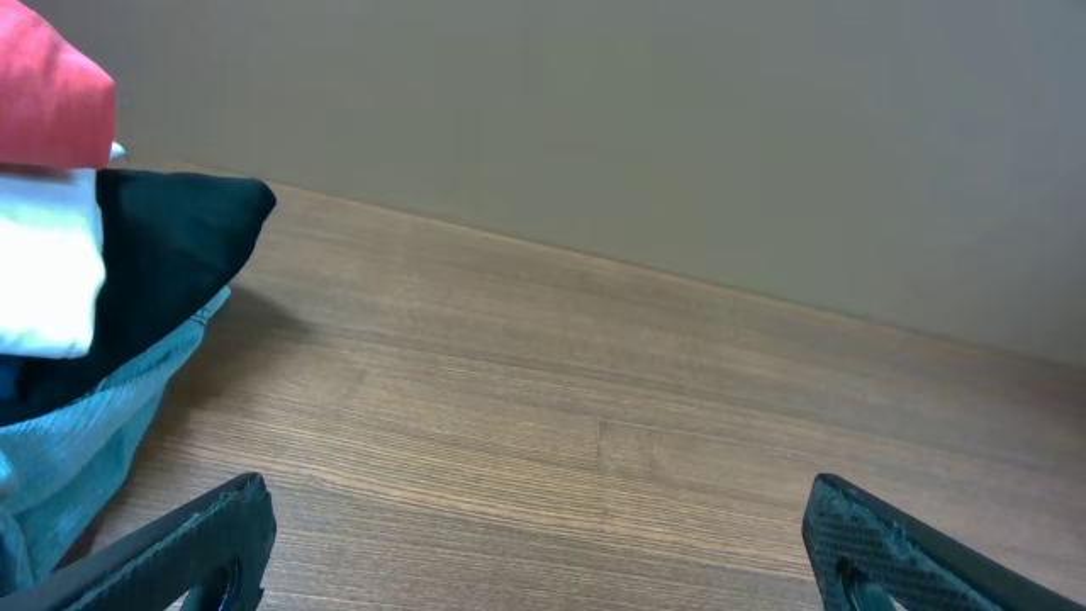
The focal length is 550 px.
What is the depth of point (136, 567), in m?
0.06
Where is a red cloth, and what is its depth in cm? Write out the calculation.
Pixel: (58, 92)
Opposite edges: (57, 34), (57, 167)
Span in the image = 167 - 34 = 133 px
True span ≈ 6.1 cm
Depth = focal length * true span / span in the image = 550 * 6.1 / 133 = 25.2 cm
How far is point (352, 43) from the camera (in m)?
0.52
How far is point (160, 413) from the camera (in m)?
0.30
